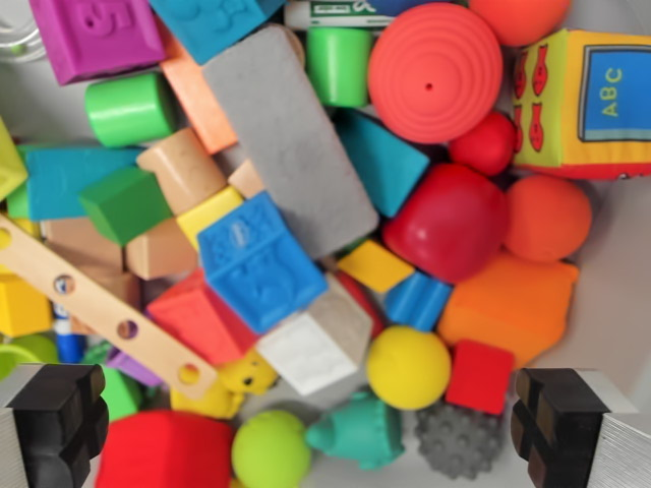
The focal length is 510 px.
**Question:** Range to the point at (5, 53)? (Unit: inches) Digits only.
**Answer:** 13.7

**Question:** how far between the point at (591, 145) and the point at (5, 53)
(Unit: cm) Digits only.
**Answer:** 37.9

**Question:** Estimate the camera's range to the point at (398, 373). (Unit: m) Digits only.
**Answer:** 0.365

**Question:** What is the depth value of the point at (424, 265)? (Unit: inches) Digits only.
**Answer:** 13.2

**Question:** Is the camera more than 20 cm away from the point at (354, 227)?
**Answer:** Yep.

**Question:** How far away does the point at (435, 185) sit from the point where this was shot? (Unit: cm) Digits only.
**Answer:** 32.5

